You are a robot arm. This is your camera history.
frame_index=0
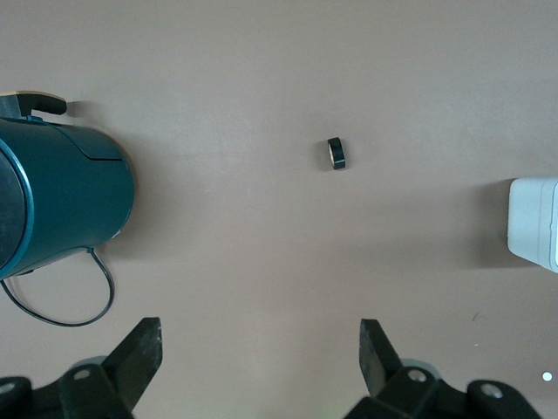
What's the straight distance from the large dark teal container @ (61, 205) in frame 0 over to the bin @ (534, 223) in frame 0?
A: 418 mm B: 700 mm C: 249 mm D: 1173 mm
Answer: B
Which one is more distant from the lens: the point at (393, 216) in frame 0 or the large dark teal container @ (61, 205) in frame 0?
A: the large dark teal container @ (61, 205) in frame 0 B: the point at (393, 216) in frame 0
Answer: B
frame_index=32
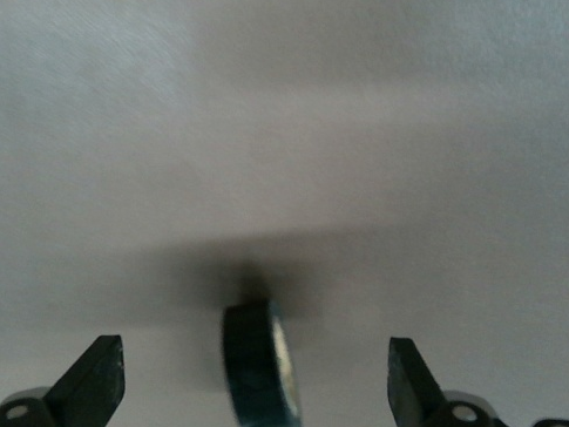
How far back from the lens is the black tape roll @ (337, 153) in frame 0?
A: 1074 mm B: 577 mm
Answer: B
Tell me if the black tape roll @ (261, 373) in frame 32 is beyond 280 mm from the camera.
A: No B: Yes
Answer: A
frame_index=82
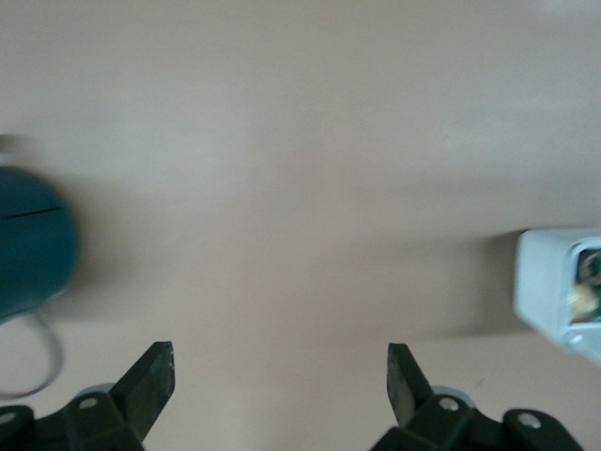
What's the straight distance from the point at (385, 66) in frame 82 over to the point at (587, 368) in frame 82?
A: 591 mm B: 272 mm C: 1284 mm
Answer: A
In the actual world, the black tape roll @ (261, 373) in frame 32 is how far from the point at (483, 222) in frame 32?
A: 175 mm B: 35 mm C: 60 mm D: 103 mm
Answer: D
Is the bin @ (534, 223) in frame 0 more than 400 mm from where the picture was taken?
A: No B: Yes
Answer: B
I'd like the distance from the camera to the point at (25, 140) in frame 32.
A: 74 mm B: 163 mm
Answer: B
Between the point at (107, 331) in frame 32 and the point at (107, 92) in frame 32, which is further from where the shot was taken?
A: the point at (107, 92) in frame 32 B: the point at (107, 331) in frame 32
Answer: B
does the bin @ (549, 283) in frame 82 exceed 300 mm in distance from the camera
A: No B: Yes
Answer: B
